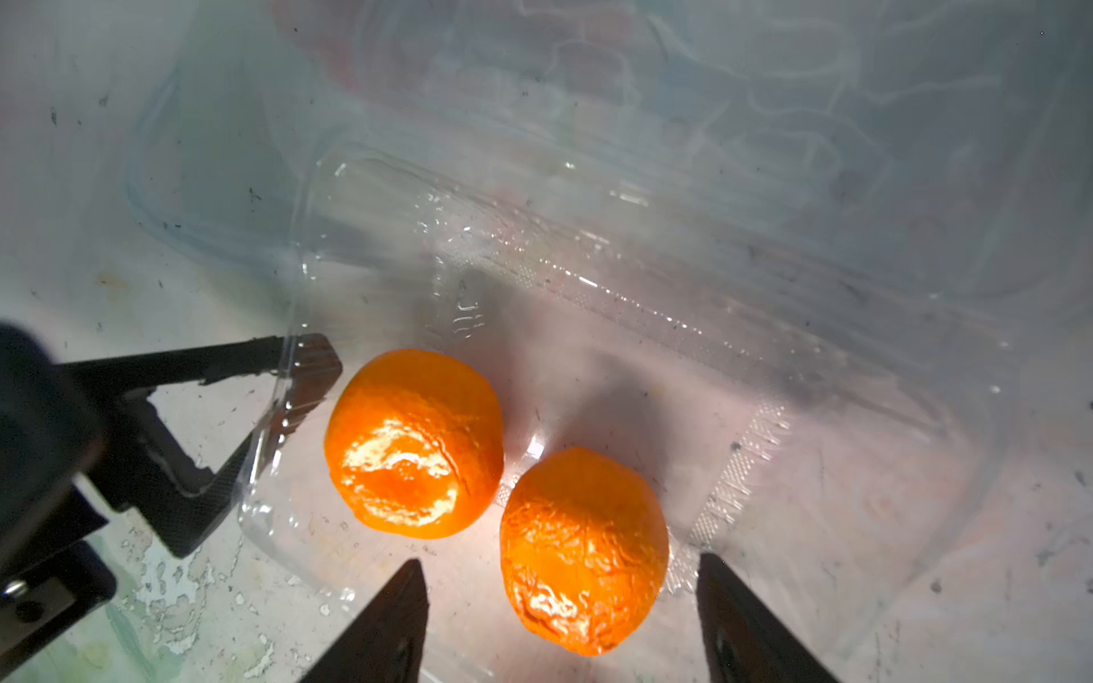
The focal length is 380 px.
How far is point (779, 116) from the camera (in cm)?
12.0
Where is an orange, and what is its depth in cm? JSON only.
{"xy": [415, 451], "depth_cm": 12.0}
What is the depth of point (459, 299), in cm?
15.8
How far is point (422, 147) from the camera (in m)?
0.154
